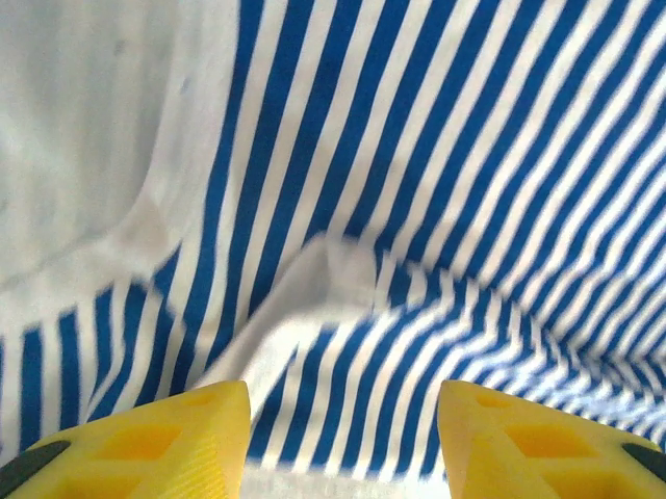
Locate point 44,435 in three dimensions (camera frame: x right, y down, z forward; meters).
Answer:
(-0.093, 0.059, 0.128)

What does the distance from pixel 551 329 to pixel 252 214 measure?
0.10 m

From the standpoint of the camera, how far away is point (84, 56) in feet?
0.27

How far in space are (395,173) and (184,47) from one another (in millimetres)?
55

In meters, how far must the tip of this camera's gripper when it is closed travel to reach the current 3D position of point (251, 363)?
0.04

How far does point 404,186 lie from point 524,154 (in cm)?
3.2

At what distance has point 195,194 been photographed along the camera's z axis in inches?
3.88

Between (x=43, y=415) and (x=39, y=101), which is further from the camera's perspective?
(x=43, y=415)

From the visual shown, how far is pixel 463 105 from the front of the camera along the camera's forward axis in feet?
0.32

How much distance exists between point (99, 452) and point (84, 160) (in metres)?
0.06

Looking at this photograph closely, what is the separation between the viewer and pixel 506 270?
0.398 feet

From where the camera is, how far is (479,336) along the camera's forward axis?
0.13 metres

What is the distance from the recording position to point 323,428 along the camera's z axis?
142 millimetres

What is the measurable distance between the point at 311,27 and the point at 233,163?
35mm

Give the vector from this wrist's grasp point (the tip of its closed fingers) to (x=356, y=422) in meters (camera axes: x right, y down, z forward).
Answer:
(0.005, 0.026, 0.050)

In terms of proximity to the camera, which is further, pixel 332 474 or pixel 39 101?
pixel 332 474

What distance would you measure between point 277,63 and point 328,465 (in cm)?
13.6

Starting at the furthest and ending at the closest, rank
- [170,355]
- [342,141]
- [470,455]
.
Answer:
[170,355], [342,141], [470,455]

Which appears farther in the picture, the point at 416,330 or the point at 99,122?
the point at 416,330

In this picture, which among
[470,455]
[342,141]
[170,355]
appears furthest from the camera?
[170,355]

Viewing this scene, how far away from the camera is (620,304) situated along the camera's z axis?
133 mm

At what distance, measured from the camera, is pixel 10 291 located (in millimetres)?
104

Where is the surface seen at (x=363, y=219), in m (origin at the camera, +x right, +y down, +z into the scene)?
(0.007, -0.008, 0.109)

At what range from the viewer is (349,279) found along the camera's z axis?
0.369ft

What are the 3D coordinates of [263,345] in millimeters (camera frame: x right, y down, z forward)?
(-21, 28, 118)

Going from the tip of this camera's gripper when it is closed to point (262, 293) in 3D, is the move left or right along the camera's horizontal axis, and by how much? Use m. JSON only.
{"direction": "left", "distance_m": 0.022}

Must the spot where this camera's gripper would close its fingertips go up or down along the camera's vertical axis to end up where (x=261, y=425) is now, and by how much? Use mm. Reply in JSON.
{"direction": "down", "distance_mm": 24}
